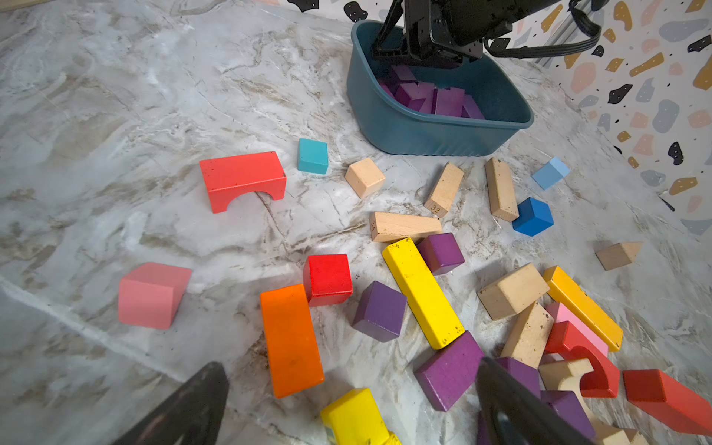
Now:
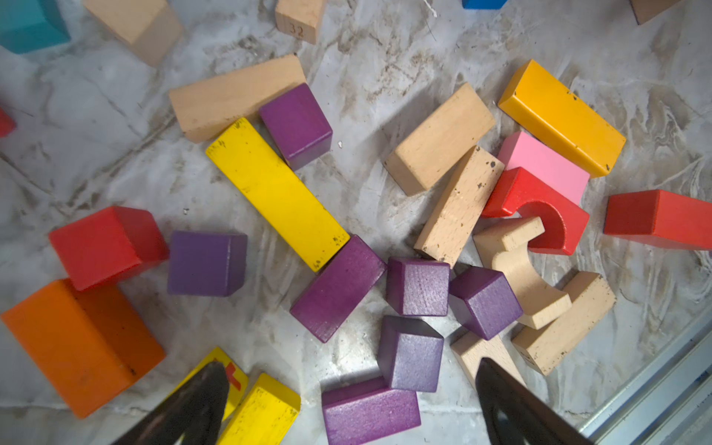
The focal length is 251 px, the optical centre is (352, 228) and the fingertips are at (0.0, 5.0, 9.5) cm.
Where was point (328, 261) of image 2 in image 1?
[450, 342]
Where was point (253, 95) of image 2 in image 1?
[416, 229]
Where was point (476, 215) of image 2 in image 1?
[543, 346]
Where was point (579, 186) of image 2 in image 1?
[604, 350]
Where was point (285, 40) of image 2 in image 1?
[426, 211]
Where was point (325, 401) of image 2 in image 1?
out of view
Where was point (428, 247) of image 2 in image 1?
[515, 358]
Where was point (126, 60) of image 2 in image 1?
[348, 191]
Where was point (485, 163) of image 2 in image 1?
[542, 314]
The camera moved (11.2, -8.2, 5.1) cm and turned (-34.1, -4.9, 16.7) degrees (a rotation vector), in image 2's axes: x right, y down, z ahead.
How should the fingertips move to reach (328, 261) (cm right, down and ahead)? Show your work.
Same point in image 1: (450, 342)
Lens distortion: small
With the camera's turn undone = (450, 342) rotated by (34.1, 4.9, -16.7) degrees = (477, 153)
Disparity in x = 477 - 328 = 149 px
Pixels from centre = 477 - 352 = 125 px
Depth = (focal length * move right - pixels from centre * move ahead) / disparity = (251 * 11.2 - 125 * 5.1) / 149 = (2811.2 - 637.5) / 149 = 2173.7 / 149 = 14.6 cm
Right of the camera = (x - centre x) * depth / focal length = (328 - 352) * 14.6 / 251 = -1.4 cm
Down from the camera = (y - centre y) * depth / focal length = (261 - 228) * 14.6 / 251 = 1.9 cm
From the fingertips = (right, down, depth) - fingertips = (-1.4, 1.9, 14.6) - (0.0, 5.0, 9.5) = (-1.4, -3.1, 5.1) cm
Between the fingers? no
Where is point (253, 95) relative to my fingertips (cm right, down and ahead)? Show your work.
Same point in image 1: (416, 229)
Lens distortion: small
With the camera's turn undone = (416, 229) rotated by (34.1, 4.9, -16.7) degrees = (429, 29)
Disparity in x = 429 - 253 = 176 px
Pixels from centre = 429 - 352 = 77 px
Depth = (focal length * move right - pixels from centre * move ahead) / disparity = (251 * 11.2 - 77 * 5.1) / 176 = (2811.2 - 392.7) / 176 = 2418.5 / 176 = 13.7 cm
Right of the camera ≈ -5.5 cm
Down from the camera ≈ -6.8 cm
From the fingertips = (right, down, depth) - fingertips = (-5.5, -6.8, 13.7) - (0.0, 5.0, 9.5) = (-5.5, -11.8, 4.2) cm
Between the fingers? no
